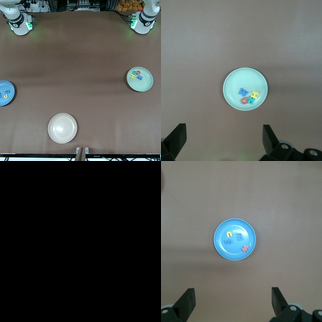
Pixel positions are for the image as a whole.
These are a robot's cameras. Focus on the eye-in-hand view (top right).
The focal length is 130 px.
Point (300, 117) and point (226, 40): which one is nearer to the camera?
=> point (226, 40)
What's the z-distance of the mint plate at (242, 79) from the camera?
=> roughly 59.8 cm
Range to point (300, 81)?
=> roughly 61.4 cm
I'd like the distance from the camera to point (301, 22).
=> roughly 56.1 cm
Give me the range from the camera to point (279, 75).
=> roughly 60.4 cm
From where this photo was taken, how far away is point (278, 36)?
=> roughly 56.8 cm
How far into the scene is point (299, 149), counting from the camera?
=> roughly 68.7 cm
